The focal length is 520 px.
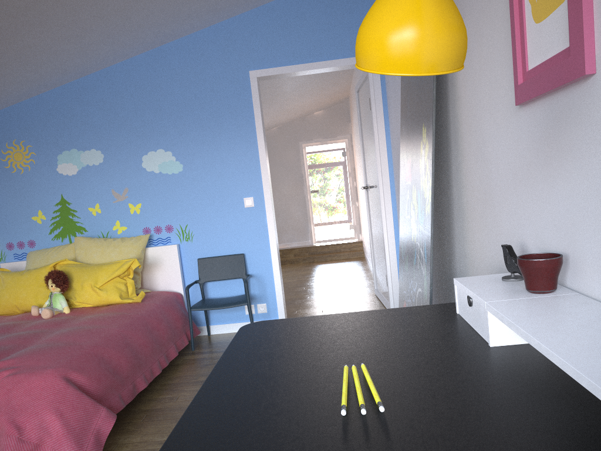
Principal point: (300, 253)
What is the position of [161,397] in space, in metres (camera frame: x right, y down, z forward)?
(-0.84, 0.86, 3.12)

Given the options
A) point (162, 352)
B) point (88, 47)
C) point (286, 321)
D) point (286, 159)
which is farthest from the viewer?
point (286, 159)

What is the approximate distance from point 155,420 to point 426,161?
6.36ft

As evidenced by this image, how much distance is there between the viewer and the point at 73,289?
148 inches

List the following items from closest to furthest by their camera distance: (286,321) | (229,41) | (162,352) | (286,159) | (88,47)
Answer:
(286,321) < (162,352) < (88,47) < (229,41) < (286,159)

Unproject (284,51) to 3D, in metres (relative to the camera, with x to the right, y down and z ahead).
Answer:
(-0.12, -1.62, 4.14)

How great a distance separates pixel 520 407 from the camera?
2.69 ft

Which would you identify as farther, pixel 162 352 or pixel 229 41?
pixel 229 41

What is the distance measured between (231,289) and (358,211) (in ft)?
21.9

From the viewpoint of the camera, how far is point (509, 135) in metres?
1.45

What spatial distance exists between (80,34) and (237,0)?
114cm

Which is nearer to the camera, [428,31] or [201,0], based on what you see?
[428,31]

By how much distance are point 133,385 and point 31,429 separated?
74 centimetres

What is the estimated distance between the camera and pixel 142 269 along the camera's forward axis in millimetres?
4356

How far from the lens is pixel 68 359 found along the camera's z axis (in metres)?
2.60

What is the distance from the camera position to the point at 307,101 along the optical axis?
896 centimetres

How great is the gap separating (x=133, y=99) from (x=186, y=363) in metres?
2.19

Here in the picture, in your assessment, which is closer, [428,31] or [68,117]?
[428,31]

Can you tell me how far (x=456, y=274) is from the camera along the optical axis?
7.55ft

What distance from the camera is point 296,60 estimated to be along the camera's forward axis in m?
4.15

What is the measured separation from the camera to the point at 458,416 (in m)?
0.82

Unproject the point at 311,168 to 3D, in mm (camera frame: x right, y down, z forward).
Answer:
(236, -1773, 10735)

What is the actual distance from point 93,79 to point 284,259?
21.1 feet
